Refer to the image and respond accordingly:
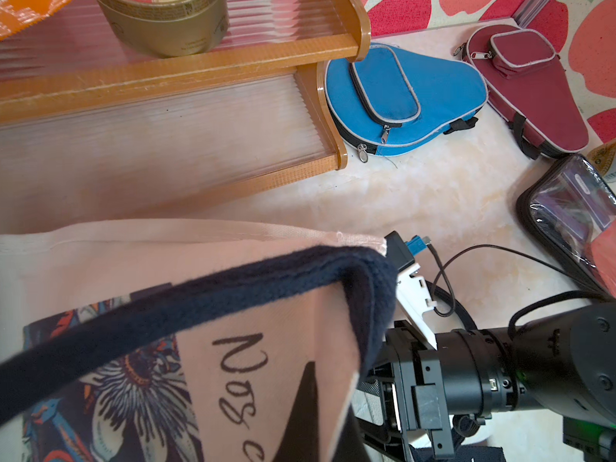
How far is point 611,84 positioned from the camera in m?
0.498

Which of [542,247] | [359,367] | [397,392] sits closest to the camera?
[359,367]

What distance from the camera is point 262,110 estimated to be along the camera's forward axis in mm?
388

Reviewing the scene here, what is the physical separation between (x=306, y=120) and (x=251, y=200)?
148mm

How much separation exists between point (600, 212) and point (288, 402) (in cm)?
54.3

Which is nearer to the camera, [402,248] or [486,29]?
[402,248]

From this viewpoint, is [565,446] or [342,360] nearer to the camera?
[342,360]

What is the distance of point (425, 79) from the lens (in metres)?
0.401

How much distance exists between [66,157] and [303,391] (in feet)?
1.350

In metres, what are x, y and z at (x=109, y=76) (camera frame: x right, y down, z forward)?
(-0.147, -0.107, 0.194)

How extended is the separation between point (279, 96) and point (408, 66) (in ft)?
0.695

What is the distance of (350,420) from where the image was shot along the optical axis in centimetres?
6.8

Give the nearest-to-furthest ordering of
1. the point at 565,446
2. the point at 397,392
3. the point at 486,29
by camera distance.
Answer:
1. the point at 397,392
2. the point at 565,446
3. the point at 486,29

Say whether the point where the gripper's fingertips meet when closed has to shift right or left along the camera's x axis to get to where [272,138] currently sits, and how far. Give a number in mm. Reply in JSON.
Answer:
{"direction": "left", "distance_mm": 55}

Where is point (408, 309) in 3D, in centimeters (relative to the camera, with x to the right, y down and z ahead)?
(8.7, 6.3, 22.0)

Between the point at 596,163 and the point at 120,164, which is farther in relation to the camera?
the point at 596,163

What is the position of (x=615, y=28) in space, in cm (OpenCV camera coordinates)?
(59.3, -36.5, 47.1)

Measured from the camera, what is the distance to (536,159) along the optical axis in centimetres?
44.0

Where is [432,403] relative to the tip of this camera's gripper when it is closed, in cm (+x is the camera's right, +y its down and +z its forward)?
(8.5, 6.5, 8.5)

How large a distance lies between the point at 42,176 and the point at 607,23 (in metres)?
0.973

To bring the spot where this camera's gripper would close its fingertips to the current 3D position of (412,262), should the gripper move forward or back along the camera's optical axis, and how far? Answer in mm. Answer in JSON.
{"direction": "forward", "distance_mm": 129}

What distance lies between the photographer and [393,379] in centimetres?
18.8

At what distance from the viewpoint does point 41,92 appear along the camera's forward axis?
0.182m

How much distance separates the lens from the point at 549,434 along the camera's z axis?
0.311m

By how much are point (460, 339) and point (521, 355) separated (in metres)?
0.041

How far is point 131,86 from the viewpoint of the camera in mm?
197

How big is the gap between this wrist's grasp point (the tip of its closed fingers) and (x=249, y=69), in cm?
22.4
